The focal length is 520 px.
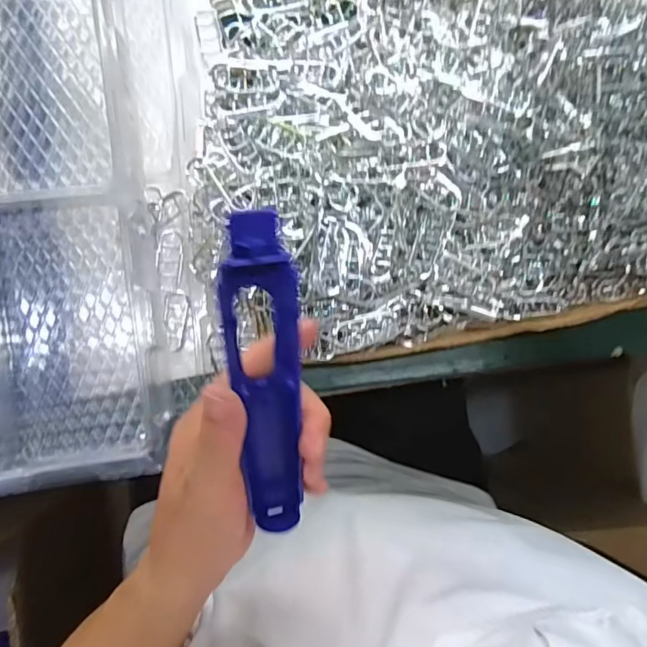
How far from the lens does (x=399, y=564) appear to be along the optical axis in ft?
1.229

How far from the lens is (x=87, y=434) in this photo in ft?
1.263

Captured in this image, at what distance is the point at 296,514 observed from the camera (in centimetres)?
29.0

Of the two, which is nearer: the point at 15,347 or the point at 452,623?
the point at 452,623

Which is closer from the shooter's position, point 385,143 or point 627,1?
point 385,143

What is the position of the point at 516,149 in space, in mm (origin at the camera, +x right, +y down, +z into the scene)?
(147, -133, 415)

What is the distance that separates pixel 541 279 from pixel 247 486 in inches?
12.46

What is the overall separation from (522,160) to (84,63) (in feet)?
1.164

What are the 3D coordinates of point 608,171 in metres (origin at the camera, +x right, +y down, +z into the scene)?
(0.232, -0.123, 0.447)

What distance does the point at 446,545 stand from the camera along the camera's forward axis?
0.394 m

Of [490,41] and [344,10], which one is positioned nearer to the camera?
[490,41]

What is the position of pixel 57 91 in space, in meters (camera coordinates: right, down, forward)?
(-0.209, -0.181, 0.399)

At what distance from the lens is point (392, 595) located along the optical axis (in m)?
0.346

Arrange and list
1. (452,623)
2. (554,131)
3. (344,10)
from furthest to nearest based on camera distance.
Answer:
(344,10) > (554,131) > (452,623)

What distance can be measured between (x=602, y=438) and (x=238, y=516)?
77.6cm

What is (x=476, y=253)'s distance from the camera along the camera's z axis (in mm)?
418

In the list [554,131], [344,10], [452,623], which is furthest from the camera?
[344,10]

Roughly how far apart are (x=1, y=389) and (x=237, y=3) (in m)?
0.385

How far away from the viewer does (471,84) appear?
0.404 m

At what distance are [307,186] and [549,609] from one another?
0.323 metres

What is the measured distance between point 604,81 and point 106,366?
0.449 meters

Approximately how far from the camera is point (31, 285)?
384mm

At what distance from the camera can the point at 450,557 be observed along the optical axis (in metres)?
0.380
